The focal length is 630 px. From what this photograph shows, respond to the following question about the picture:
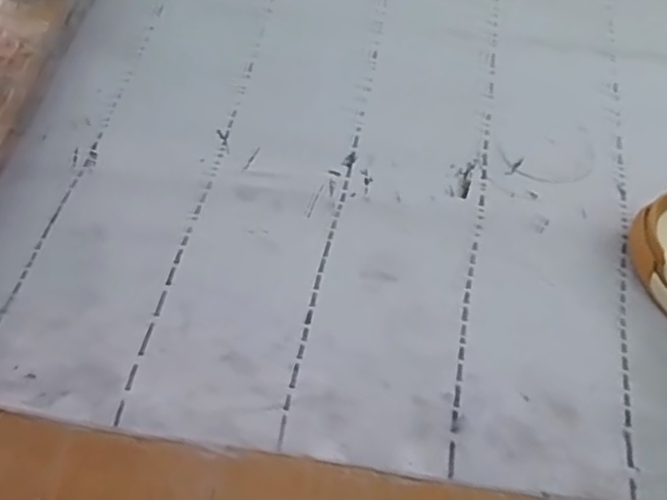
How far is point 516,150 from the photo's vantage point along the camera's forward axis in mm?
630

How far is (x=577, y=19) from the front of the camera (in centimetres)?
74.2

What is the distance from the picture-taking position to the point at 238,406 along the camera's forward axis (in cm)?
47.7

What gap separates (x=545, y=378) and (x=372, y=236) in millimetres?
183

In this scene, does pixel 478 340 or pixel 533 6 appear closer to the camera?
pixel 478 340

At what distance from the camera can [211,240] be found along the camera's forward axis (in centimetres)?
55.9

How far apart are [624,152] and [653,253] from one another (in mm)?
138

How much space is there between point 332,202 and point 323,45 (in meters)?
0.217

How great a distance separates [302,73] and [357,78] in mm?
60

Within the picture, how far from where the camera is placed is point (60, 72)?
660 millimetres

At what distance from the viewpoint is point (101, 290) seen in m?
0.527

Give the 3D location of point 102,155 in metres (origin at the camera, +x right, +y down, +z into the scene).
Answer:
(-0.232, -0.095, 0.612)

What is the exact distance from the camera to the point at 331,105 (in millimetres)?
656

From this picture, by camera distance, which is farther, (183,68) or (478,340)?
(183,68)

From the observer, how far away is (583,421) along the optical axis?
1.610 ft

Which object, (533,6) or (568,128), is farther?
(533,6)

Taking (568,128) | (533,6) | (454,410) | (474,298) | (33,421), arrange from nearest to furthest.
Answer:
(33,421), (454,410), (474,298), (568,128), (533,6)

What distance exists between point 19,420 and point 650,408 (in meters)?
0.464

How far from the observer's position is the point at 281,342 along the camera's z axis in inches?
20.08

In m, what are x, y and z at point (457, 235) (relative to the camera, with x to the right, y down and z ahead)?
(0.108, -0.014, 0.577)

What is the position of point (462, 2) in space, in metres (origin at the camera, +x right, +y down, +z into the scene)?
(0.146, -0.287, 0.747)

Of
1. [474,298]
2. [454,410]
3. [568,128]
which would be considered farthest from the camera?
[568,128]

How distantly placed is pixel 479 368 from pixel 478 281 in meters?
0.080
